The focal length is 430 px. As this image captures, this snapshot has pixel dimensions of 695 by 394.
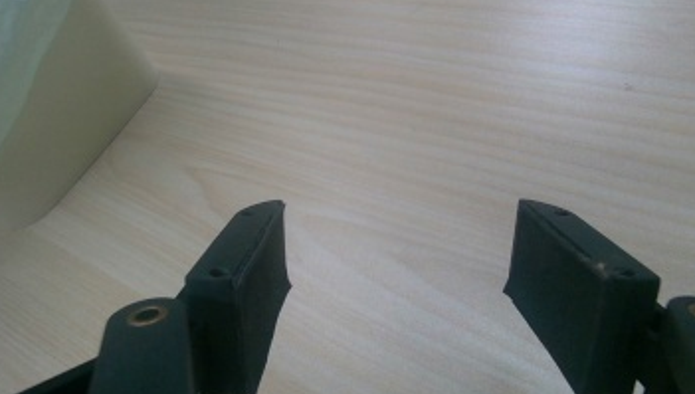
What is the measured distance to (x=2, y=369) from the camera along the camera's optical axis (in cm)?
21.0

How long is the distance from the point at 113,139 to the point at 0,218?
0.07m

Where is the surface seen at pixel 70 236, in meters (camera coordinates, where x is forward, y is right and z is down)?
(0.246, -0.156, 0.022)

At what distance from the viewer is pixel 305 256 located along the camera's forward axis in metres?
0.20

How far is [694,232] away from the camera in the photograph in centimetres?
15.8

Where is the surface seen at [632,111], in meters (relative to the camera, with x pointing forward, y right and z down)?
(0.191, 0.130, -0.039)

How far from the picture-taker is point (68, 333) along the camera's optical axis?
0.21 metres

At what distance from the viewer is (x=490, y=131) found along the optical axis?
0.21 meters

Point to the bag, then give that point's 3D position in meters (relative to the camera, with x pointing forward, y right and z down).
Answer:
(0,50), at (0.171, -0.135, -0.057)

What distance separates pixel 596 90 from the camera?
203 millimetres

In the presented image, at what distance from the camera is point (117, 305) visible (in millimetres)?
212

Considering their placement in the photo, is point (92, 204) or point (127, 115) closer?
point (92, 204)

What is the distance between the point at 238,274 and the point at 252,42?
0.859ft

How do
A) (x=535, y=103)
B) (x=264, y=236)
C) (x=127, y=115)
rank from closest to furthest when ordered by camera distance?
1. (x=264, y=236)
2. (x=535, y=103)
3. (x=127, y=115)

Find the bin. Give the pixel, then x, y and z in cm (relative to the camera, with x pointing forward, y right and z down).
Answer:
(68,109), at (24.7, -15.8, -4.9)

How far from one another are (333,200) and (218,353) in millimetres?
143

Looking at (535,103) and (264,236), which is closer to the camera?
(264,236)

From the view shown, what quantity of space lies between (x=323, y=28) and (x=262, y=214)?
22.4cm

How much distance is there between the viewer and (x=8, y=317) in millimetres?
227
